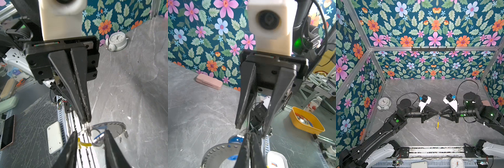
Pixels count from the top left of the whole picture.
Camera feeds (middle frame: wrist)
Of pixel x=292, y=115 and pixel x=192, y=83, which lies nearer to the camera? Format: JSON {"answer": "pixel x=192, y=83"}
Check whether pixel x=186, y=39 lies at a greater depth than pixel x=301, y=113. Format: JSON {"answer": false}
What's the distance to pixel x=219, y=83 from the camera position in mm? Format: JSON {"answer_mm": 654}
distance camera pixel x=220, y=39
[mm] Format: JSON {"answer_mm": 638}
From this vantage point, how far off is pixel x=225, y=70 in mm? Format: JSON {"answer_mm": 738}
